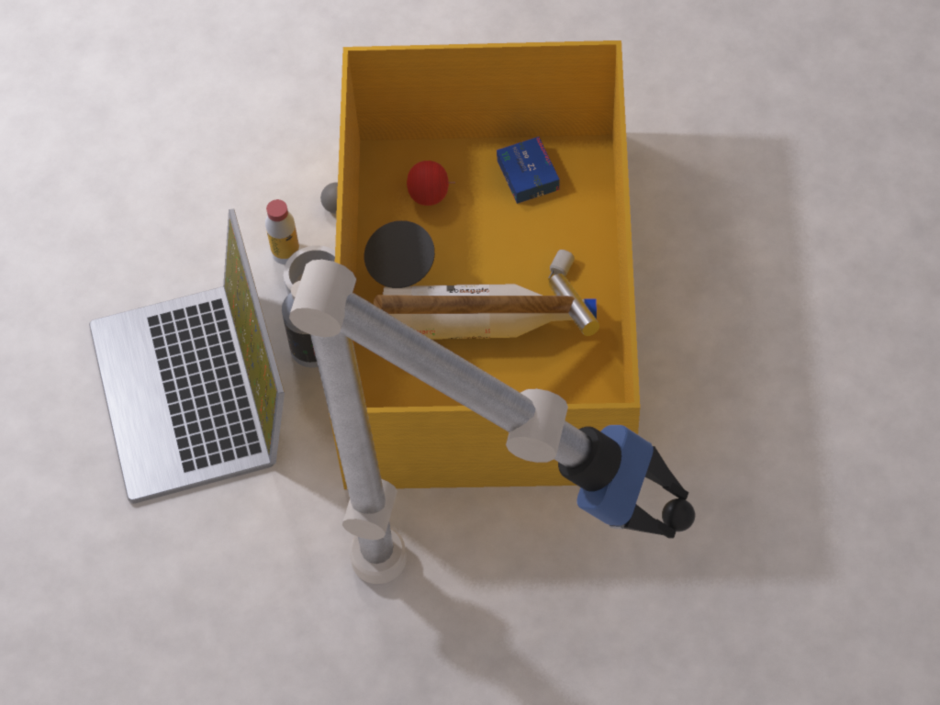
Calculate the distance from the bottle at (281, 231) to the laptop at (192, 385). Answer in a sentence.
=> My estimate is 0.26 metres.
How far does the bottle at (281, 231) lie from the point of view of this shot? Answer in a sentence.
=> It's about 2.91 metres away.
What distance is the point at (164, 452) from the camera at? Answer in a sentence.
=> That's 2.82 metres.
